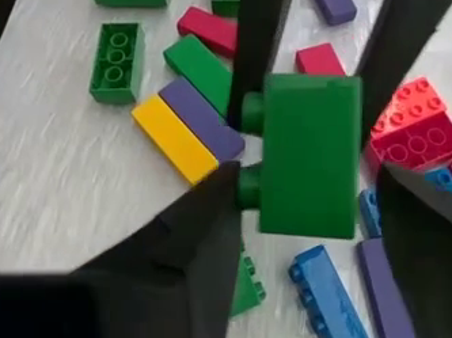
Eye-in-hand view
(1) Let me know the depth of the red block at (420,128).
Solution: It's roughly 32 centimetres from the lens.
(2) How long is the green studded block at (306,154) in actual size?
Solution: I'd put the green studded block at (306,154) at 3 centimetres.
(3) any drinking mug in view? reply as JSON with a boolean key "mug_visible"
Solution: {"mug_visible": false}
(4) Planning a pinch grasp on the green studded block at (306,154): how wide is it?
Solution: It's about 2 centimetres across.
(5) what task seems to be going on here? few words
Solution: picking up toy building blocks
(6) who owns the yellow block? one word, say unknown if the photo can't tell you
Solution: Unknown
